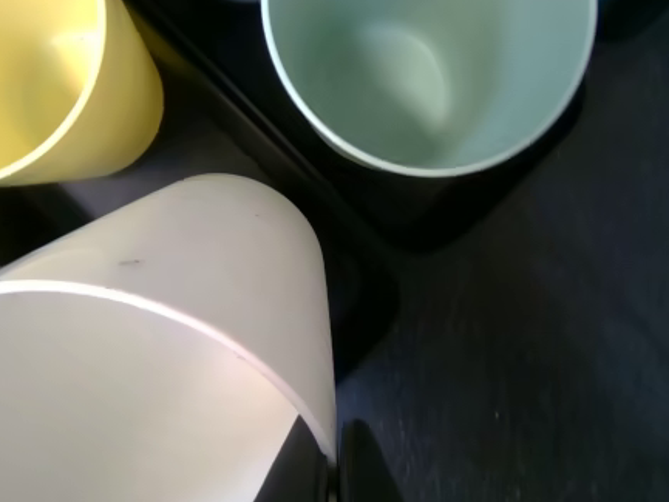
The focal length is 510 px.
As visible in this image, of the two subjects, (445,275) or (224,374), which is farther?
(445,275)

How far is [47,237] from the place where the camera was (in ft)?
0.649

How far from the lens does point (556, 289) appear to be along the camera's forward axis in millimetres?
217

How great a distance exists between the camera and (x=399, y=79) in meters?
0.198

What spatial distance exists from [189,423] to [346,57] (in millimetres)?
142

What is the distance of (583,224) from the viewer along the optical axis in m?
0.214

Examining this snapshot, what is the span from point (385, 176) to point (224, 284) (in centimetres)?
13.0

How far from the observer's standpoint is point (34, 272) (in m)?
0.076

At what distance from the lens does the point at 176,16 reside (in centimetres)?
19.2

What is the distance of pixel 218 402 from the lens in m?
0.147

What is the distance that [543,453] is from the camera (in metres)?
0.227

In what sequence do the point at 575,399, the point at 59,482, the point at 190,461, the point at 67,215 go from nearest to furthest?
the point at 59,482 < the point at 190,461 < the point at 67,215 < the point at 575,399

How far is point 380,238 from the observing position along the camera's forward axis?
8.21 inches

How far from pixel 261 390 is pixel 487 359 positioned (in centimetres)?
11.4

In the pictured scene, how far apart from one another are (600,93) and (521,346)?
11.1cm

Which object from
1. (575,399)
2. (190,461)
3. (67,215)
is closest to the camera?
(190,461)

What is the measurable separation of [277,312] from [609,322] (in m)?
0.186

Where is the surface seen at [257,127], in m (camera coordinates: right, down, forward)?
(-0.030, -0.048, 0.199)

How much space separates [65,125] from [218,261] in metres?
0.048

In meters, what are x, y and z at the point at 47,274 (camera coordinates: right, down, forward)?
(-0.043, 0.003, 0.075)

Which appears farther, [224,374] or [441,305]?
[441,305]

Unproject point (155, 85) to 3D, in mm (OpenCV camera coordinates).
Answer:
(-61, -56, 172)

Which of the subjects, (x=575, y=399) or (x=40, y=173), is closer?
(x=40, y=173)
